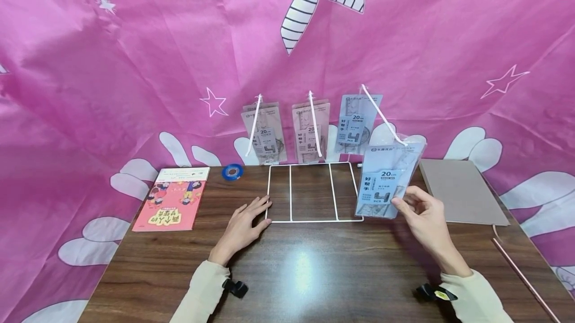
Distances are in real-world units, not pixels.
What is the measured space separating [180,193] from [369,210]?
53.2 centimetres

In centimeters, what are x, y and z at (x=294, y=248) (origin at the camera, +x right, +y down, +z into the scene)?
(2.7, 23.5, 50.3)

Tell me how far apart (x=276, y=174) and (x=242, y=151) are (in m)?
0.131

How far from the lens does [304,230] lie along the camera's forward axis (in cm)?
53.0

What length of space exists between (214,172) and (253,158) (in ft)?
0.469

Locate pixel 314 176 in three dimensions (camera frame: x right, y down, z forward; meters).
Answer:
(0.097, 0.050, 0.635)

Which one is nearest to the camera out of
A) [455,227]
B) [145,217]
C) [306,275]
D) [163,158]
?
[306,275]

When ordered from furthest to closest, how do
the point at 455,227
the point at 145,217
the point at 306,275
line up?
the point at 145,217, the point at 455,227, the point at 306,275

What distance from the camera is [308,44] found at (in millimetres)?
368

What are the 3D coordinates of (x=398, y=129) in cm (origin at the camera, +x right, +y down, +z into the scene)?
(30.2, -9.3, 54.0)

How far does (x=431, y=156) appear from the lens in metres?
0.617

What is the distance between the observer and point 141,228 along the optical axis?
0.562 meters

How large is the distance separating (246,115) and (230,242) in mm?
313

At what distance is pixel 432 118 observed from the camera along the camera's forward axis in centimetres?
49.8

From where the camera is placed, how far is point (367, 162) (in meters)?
0.356

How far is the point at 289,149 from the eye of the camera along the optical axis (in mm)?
626

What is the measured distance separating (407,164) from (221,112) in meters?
0.399

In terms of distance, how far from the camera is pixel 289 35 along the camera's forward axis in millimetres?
339

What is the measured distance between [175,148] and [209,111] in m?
0.227

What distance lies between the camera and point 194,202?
607mm

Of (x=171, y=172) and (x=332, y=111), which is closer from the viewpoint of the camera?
(x=332, y=111)

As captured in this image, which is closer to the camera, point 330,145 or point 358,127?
point 358,127
